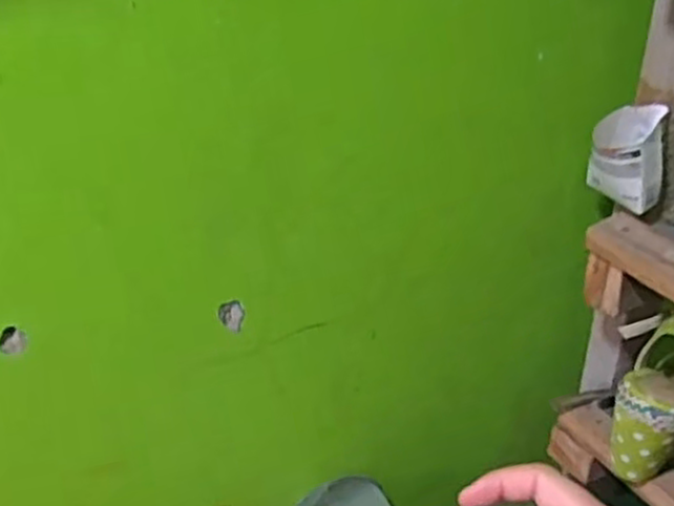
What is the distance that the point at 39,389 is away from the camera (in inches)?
21.31

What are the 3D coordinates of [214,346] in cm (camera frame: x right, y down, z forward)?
(-9.2, 7.1, 59.6)

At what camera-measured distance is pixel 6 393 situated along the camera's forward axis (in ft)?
1.721

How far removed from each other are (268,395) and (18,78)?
31.4 centimetres

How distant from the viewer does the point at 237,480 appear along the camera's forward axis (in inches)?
26.56

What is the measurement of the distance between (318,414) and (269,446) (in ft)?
0.165

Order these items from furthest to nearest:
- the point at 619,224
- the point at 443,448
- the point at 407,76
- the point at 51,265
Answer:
the point at 443,448 → the point at 619,224 → the point at 407,76 → the point at 51,265

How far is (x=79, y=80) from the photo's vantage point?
0.460m

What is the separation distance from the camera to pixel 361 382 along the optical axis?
0.697m

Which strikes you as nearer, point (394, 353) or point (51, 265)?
point (51, 265)

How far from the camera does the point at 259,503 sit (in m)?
0.701

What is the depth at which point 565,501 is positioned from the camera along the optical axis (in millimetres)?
345

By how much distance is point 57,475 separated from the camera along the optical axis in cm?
58.5

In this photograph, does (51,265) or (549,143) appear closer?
(51,265)

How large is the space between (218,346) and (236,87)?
0.200m

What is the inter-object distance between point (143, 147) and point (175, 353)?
0.164 metres

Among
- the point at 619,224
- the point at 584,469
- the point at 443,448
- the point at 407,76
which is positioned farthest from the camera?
the point at 443,448

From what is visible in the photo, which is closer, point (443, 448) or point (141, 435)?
point (141, 435)

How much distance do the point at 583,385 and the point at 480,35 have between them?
395 mm

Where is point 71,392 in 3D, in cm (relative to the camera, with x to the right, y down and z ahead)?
(-18.7, 9.8, 55.8)

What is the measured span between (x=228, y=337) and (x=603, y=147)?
0.333 m

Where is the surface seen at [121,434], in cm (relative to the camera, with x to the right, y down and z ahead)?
(-16.3, 13.7, 59.8)

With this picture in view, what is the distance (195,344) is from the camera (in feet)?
1.929
